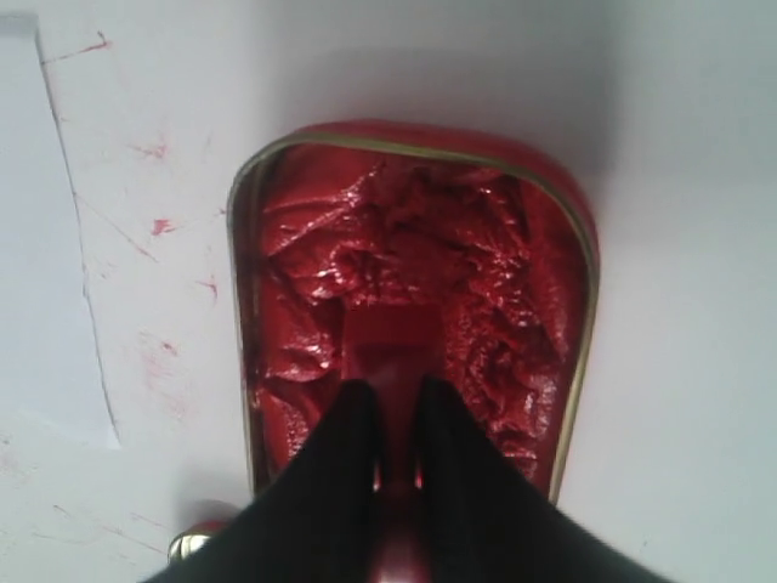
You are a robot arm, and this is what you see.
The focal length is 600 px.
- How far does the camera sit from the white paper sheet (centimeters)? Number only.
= 22.6
